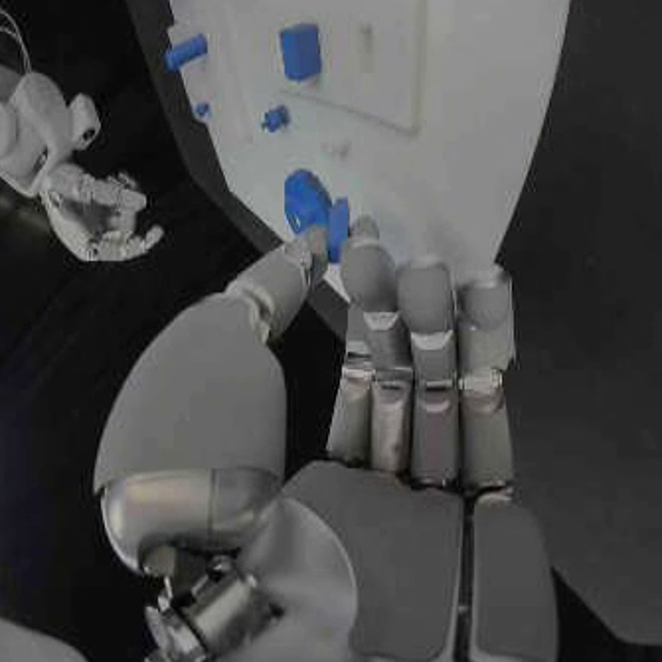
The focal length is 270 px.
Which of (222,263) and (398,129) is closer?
(398,129)

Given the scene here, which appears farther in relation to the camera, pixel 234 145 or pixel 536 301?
pixel 234 145

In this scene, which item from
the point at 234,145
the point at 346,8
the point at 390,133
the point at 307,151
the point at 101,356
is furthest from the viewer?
the point at 101,356

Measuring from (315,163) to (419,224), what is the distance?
9.2 centimetres

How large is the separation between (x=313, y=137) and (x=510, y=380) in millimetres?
197

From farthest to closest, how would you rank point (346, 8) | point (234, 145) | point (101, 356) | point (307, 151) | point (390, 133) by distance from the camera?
point (101, 356), point (234, 145), point (307, 151), point (390, 133), point (346, 8)

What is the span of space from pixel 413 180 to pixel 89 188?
32.7 centimetres

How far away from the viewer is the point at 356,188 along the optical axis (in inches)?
6.82

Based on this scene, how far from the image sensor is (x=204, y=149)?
1.360ft

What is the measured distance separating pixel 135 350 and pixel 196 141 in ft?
2.15

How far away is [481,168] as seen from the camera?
0.336ft

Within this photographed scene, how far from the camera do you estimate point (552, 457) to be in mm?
162

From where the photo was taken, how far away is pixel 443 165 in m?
0.12

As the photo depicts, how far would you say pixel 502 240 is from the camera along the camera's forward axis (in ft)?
0.40

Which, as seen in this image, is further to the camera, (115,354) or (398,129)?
(115,354)

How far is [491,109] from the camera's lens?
8.3cm

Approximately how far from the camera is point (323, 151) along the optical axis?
0.574 ft

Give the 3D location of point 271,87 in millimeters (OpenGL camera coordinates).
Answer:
(-44, 145, -168)

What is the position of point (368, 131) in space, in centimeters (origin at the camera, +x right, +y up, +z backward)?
(2.2, 8.9, -13.6)

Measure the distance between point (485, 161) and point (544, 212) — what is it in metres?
0.03

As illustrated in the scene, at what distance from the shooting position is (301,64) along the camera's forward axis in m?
0.11

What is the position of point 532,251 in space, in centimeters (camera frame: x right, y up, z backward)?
(9.9, 2.9, -11.0)

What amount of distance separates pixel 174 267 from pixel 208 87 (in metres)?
0.85
